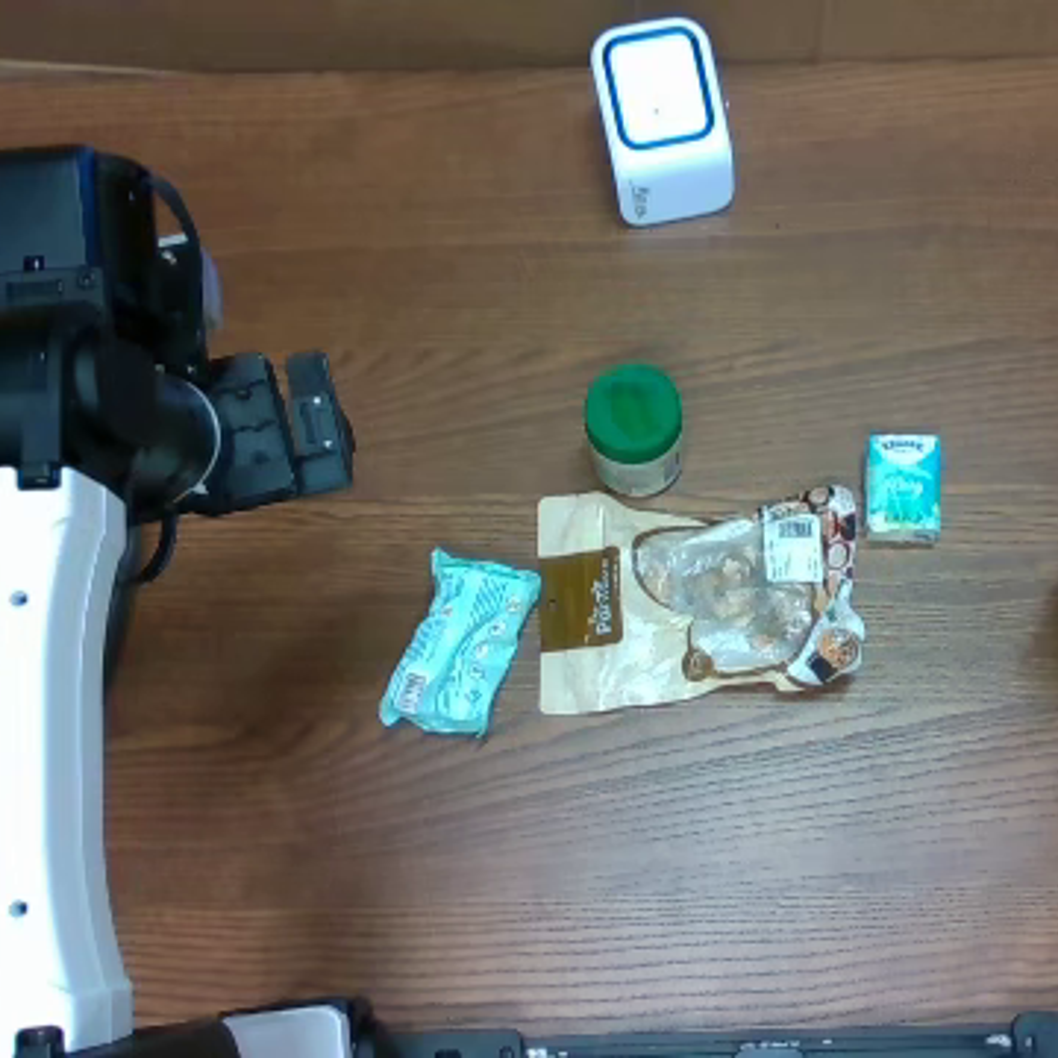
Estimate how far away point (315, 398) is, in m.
0.631
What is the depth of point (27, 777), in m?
0.398
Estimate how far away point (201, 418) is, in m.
0.567
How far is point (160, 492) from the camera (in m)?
0.562
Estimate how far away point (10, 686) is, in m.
0.403
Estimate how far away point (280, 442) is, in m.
0.609
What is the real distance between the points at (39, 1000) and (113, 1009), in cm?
3.3
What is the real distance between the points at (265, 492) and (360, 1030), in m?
0.292
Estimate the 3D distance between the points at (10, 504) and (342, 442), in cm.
22.3
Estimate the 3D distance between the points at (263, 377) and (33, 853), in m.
0.272
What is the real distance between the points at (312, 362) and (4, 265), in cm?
16.7
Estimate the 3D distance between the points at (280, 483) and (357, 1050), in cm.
29.9
